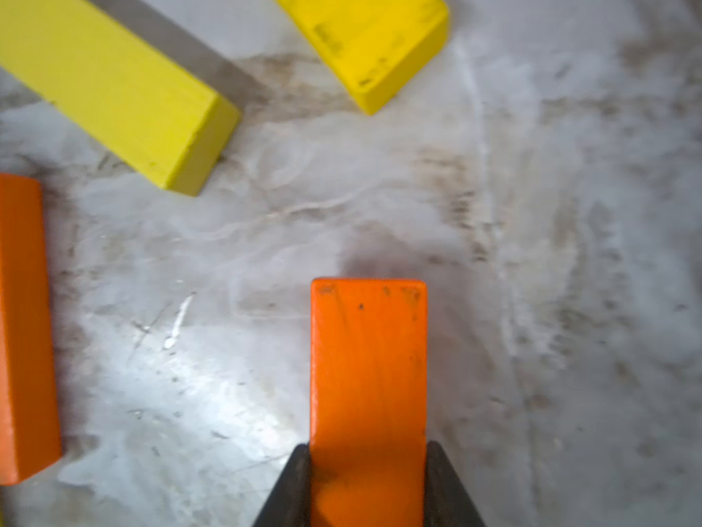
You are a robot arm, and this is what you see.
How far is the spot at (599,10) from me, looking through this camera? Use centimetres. 9 centimetres.
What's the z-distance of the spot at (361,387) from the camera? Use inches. 3 inches.
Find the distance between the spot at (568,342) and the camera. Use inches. 4 inches.
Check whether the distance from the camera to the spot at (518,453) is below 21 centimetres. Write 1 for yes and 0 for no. 1
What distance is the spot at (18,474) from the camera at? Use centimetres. 11 centimetres.
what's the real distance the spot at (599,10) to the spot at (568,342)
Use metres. 0.08 metres.
